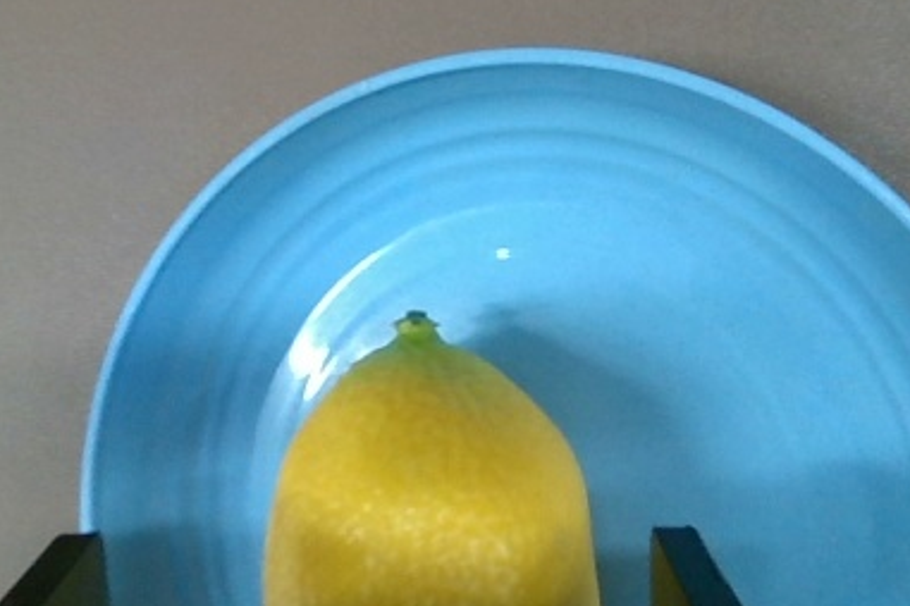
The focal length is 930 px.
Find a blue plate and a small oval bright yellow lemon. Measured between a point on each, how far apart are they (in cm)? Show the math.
Blue plate: pixel (767, 363), depth ≈ 17.6 cm
Small oval bright yellow lemon: pixel (433, 602), depth ≈ 14.2 cm
Offset across the image ≈ 7.1 cm
Depth offset = 17.6 − 14.2 = 3.4 cm
Distance = √(offset across the image² + depth offset²) = √(7.1² + 3.4²) = 7.9 cm
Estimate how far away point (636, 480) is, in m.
0.183
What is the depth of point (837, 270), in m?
0.170
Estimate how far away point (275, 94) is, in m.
0.228
